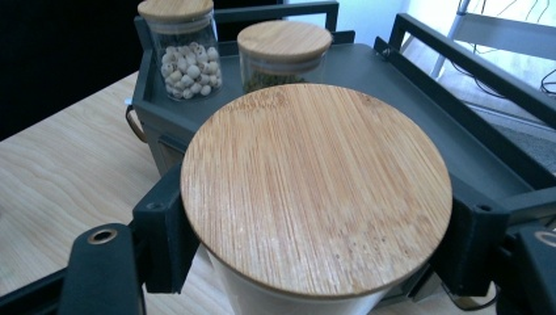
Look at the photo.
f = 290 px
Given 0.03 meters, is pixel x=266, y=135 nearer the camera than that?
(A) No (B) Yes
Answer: (A)
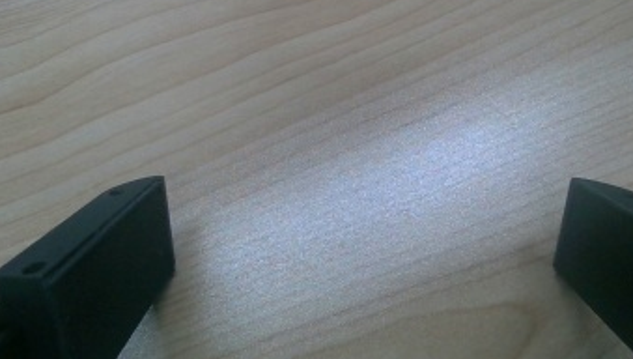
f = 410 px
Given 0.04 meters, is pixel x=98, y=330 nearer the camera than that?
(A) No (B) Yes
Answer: (A)
